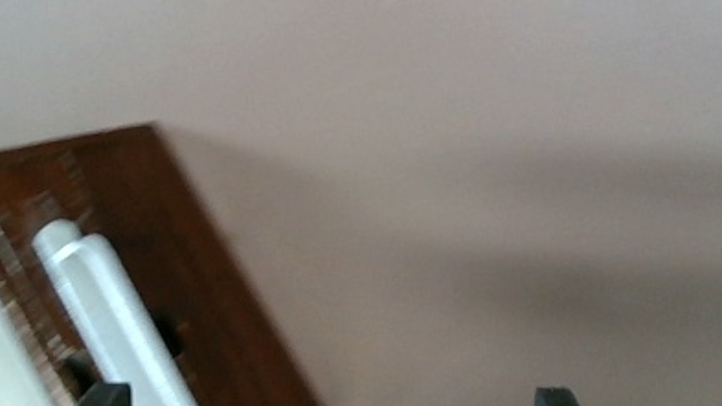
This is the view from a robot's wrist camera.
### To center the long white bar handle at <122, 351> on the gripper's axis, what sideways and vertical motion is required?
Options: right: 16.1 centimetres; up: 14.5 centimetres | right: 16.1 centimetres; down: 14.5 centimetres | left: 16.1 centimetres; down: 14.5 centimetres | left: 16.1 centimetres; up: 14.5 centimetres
left: 16.1 centimetres; down: 14.5 centimetres

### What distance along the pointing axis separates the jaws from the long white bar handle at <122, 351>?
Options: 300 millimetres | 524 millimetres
300 millimetres

